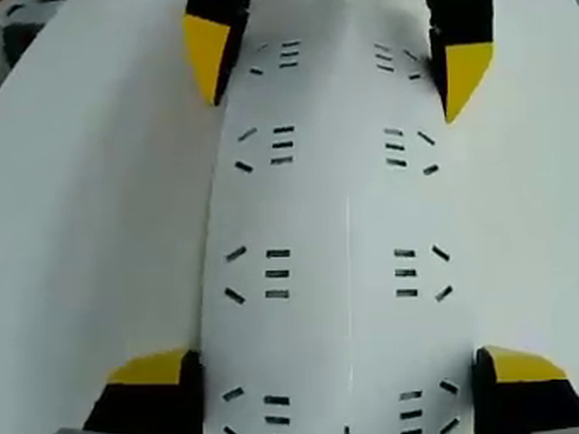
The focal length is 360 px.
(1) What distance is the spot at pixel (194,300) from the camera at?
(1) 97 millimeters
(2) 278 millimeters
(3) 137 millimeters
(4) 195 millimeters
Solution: (3) 137 millimeters
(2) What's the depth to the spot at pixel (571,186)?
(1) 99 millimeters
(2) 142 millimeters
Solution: (2) 142 millimeters
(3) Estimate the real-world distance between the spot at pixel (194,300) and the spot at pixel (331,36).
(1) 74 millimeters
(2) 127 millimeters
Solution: (2) 127 millimeters
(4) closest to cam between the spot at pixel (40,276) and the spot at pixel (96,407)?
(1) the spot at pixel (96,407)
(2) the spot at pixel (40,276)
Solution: (1) the spot at pixel (96,407)
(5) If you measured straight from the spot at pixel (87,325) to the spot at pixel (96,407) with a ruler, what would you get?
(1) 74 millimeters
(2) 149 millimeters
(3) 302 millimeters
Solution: (1) 74 millimeters
